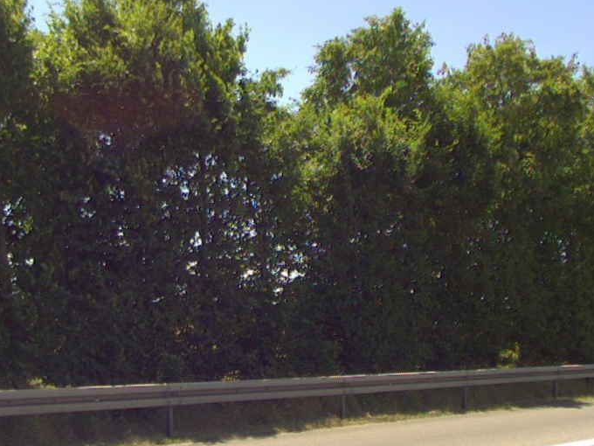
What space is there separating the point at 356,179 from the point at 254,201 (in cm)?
315

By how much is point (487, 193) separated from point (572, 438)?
10.5m

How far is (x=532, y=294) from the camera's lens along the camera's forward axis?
26.0 m

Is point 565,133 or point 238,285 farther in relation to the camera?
point 565,133

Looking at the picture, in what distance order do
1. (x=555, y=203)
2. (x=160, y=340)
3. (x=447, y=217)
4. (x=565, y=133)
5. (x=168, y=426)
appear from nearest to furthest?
(x=168, y=426)
(x=160, y=340)
(x=447, y=217)
(x=555, y=203)
(x=565, y=133)

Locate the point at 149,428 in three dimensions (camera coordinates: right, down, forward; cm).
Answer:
(-243, 327, 1404)

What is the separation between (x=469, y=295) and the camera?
22.8m

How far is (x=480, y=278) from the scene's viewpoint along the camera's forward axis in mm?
23278

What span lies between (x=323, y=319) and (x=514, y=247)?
302 inches

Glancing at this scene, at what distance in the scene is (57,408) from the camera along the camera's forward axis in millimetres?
10507

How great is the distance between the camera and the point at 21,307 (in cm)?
1306

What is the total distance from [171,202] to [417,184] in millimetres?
7214

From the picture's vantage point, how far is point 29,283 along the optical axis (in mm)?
13470

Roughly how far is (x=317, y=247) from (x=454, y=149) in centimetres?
607

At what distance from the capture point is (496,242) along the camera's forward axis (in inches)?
978

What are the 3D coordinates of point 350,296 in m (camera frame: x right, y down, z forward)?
(1.13, 1.56, 19.50)

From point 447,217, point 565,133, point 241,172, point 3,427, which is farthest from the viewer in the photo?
point 565,133

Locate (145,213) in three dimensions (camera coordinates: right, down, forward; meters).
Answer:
(-2.57, -0.16, 14.64)

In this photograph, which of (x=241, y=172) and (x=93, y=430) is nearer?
(x=93, y=430)

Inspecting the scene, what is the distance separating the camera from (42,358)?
13.5m

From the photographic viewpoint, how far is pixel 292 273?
59.2ft

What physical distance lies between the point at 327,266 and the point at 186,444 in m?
8.35

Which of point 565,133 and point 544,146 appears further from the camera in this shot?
point 565,133
